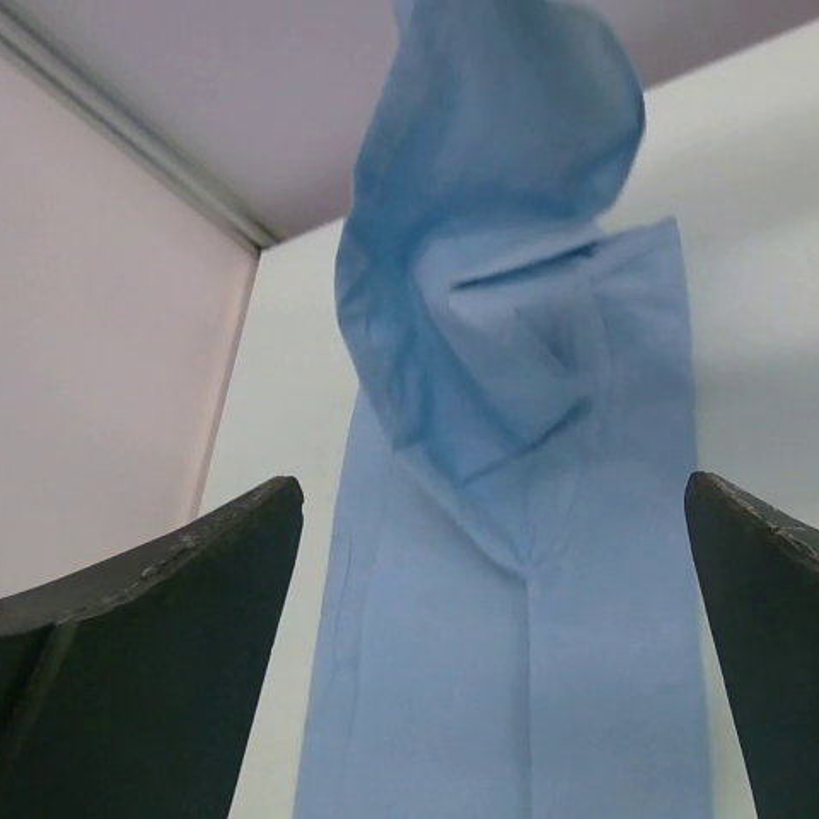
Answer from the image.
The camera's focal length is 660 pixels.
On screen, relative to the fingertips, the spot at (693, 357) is higher.
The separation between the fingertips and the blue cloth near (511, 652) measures 25 cm.
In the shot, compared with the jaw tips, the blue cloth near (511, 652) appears lower.
